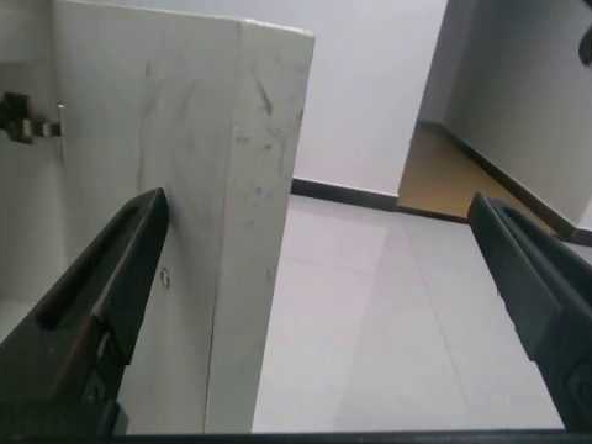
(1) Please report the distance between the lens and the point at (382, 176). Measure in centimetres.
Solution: Roughly 155.6 centimetres.
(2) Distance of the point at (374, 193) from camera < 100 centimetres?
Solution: no
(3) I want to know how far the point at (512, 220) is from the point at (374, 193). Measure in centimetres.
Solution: Roughly 148.7 centimetres in a straight line.
